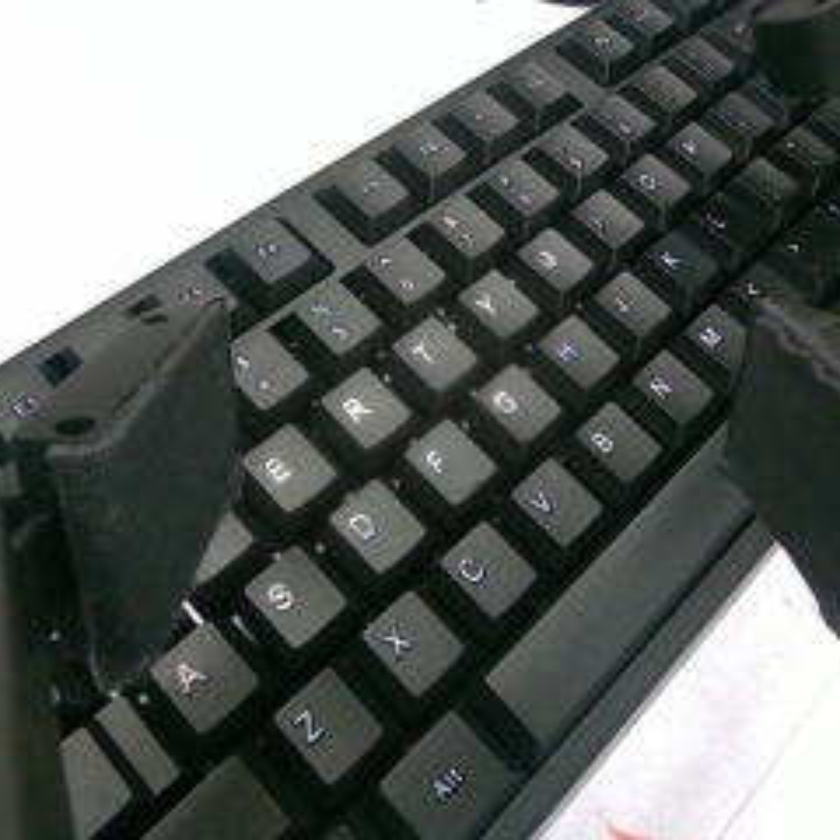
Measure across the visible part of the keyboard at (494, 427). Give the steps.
Physical size ≈ 13.1 cm
Edge pixels: (335, 165), (651, 685)
Apparent size = √((651 - 335)² + (685 - 165)²) = 608 px
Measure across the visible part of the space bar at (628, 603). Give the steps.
Physical size ≈ 1.5 cm
Edge pixels: (591, 569), (652, 626)
Apparent size = √((652 - 591)² + (626 - 569)²) = 83 px
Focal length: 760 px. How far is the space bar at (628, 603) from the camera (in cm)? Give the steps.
Distance from the camera = focal length × physical size / apparent size = 760 × 1.5 / 83 = 13.7 cm
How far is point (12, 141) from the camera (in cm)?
19.4
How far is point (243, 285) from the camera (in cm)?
16.0
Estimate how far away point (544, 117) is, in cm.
19.1
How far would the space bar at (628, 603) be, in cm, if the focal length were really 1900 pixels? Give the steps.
Distance from the camera = focal length × physical size / apparent size = 1900 × 1.5 / 83 = 34.3 cm
